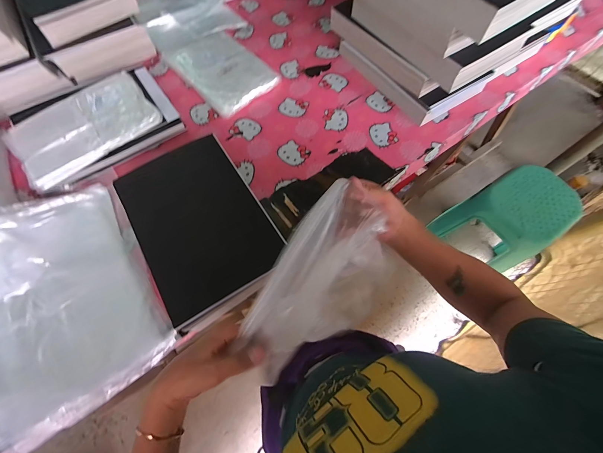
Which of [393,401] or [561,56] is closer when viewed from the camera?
[393,401]

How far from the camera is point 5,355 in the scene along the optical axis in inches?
20.84

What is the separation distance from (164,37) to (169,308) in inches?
36.13

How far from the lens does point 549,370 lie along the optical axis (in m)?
0.224

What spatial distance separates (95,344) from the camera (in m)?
0.528

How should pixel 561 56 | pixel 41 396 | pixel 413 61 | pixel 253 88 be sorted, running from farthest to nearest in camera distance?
pixel 561 56 → pixel 253 88 → pixel 413 61 → pixel 41 396

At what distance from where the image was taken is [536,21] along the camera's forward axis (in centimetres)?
68.5

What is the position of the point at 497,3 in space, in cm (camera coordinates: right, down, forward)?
(36.2, -41.2, 49.8)

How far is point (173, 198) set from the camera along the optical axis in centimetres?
58.2

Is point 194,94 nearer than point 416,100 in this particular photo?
No

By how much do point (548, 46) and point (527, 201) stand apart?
0.525m

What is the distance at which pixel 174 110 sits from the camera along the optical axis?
76.4 cm

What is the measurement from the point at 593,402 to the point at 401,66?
31.04 inches

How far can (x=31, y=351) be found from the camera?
52.6cm

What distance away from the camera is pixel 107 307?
55.7 cm

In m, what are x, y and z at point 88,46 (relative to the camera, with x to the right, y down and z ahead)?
(-0.638, -0.540, 0.811)

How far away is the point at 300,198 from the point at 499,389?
1.726 feet

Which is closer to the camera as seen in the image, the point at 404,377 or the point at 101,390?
the point at 404,377

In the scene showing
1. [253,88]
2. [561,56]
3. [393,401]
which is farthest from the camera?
[561,56]

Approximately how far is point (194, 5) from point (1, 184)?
0.879 m

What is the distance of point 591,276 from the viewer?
997mm

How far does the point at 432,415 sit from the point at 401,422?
2.7 centimetres

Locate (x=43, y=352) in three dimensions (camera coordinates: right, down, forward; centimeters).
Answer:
(-50.0, 24.5, 52.3)
